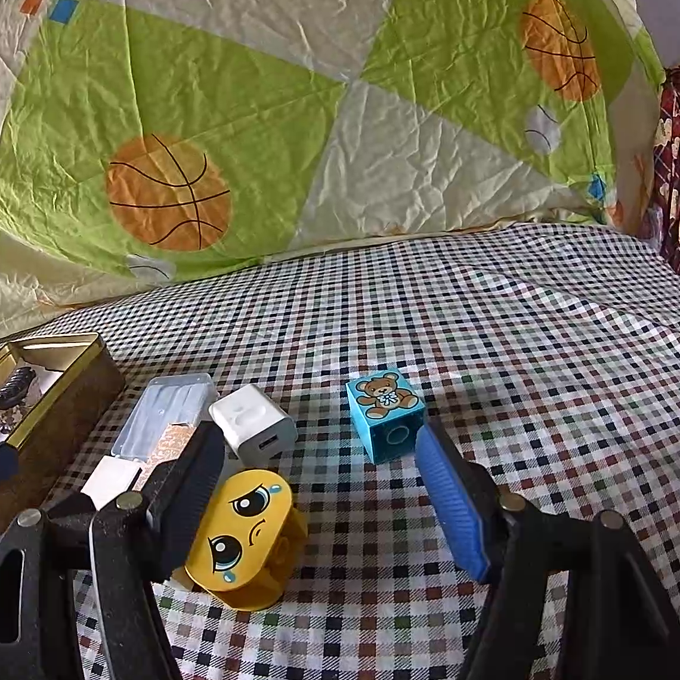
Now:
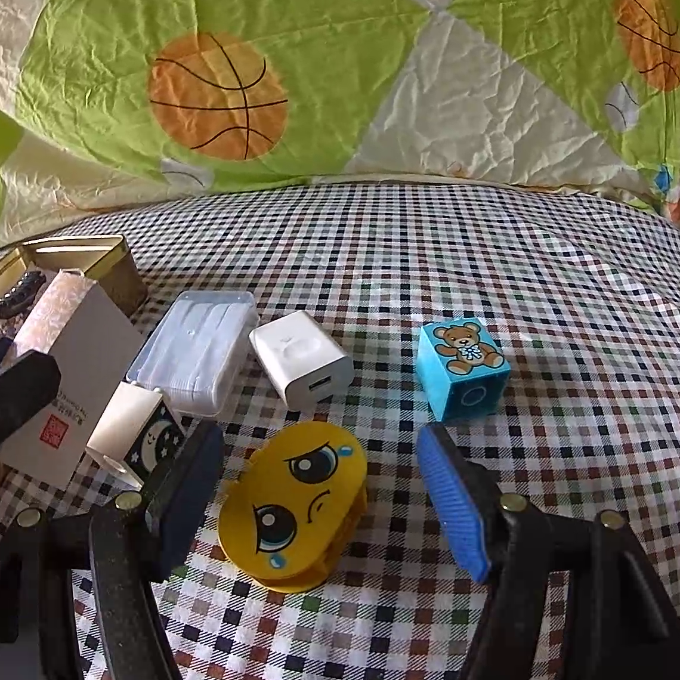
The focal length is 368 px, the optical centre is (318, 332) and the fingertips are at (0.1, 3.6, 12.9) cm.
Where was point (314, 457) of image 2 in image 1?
[251, 496]
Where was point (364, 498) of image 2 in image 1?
[303, 529]
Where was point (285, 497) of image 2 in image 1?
[232, 528]
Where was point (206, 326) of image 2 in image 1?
[173, 405]
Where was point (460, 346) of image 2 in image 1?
[378, 395]
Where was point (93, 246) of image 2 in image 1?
[73, 342]
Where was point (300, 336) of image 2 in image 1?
[250, 405]
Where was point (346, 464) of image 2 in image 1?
[276, 498]
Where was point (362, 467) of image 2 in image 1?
[289, 500]
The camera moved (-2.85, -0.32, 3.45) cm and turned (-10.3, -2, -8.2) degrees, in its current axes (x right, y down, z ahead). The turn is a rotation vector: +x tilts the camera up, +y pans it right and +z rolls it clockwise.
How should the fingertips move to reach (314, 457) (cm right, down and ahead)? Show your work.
In image 1: (251, 496)
Lens distortion: too large to triangulate
Depth ≈ 12.3 cm
Right of the camera ≈ -0.1 cm
Down from the camera ≈ 4.4 cm
From the fingertips = (right, down, depth) - fingertips = (-0.1, 4.4, 12.3) - (0.1, 3.6, 12.9) = (-0.2, 0.8, -0.6) cm
Would closing now pinch that exact spot? yes
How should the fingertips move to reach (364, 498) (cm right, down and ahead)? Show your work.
In image 1: (303, 529)
Lens distortion: too large to triangulate
Depth ≈ 12.3 cm
Right of the camera ≈ 1.6 cm
Down from the camera ≈ 6.0 cm
From the fingertips = (right, down, depth) - fingertips = (1.6, 6.0, 12.3) - (0.1, 3.6, 12.9) = (1.5, 2.4, -0.6) cm
Would closing now pinch that exact spot? no
